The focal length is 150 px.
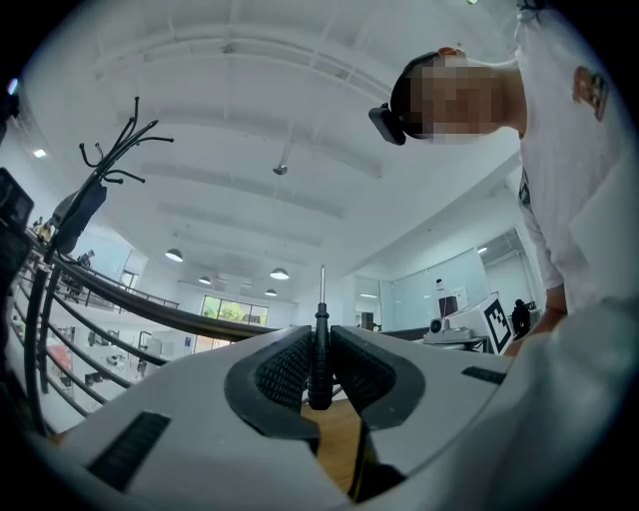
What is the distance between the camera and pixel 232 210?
4118 mm

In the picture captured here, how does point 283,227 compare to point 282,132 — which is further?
point 283,227

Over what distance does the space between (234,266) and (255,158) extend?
5.66 meters

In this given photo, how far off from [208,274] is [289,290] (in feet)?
14.35

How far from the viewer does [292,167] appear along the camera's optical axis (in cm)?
298.4

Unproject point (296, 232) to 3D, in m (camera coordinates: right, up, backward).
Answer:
(-0.810, 0.802, -5.123)

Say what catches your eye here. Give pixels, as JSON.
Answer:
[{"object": "slim screwdriver", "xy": [318, 343]}]

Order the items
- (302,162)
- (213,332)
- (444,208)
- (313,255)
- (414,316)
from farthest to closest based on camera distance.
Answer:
1. (313,255)
2. (414,316)
3. (302,162)
4. (444,208)
5. (213,332)

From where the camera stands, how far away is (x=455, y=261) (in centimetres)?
294.5

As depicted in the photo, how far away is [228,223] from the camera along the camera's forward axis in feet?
14.96

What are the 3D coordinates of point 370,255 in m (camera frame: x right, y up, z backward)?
(1.021, 0.005, -2.904)

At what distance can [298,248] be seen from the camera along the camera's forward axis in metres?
5.76

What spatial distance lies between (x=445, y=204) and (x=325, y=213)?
10.130 ft

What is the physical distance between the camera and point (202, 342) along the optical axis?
6861 millimetres

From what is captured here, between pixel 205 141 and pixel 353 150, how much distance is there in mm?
3055

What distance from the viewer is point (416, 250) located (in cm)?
390.8

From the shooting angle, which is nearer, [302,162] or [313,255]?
[302,162]

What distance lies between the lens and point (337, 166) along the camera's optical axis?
114.69 inches
